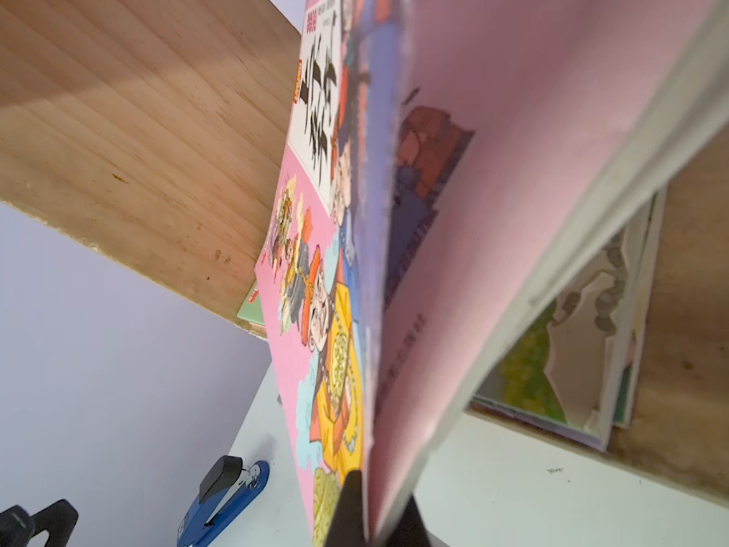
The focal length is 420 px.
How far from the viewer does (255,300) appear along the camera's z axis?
0.942 feet

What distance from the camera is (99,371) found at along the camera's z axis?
609 millimetres

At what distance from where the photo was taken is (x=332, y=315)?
0.441ft

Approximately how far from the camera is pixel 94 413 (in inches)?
24.05

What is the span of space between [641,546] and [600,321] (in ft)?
0.742

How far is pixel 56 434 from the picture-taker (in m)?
0.587

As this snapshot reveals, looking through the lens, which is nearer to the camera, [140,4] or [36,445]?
[140,4]

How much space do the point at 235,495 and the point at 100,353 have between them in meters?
0.269

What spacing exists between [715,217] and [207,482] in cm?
59.2

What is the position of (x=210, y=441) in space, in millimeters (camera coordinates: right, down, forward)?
(-255, 260, 712)

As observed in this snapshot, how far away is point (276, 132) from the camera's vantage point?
301 mm

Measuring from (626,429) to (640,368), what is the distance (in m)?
0.016

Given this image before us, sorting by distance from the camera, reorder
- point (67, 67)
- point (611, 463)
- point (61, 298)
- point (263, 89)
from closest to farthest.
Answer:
point (611, 463) < point (67, 67) < point (263, 89) < point (61, 298)

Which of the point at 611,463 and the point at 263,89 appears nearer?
the point at 611,463

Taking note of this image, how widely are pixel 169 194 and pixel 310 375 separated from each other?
17.0 centimetres

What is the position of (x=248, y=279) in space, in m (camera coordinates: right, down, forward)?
(-0.080, 0.003, 0.294)

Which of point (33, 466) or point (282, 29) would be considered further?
point (33, 466)

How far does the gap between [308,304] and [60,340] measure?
1.874 feet

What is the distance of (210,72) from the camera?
0.273m

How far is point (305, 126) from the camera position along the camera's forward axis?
195 mm

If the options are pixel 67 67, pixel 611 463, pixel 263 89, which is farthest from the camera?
pixel 263 89

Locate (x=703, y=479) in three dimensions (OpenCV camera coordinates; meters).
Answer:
(0.078, 0.044, 0.096)

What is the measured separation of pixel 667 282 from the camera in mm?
119
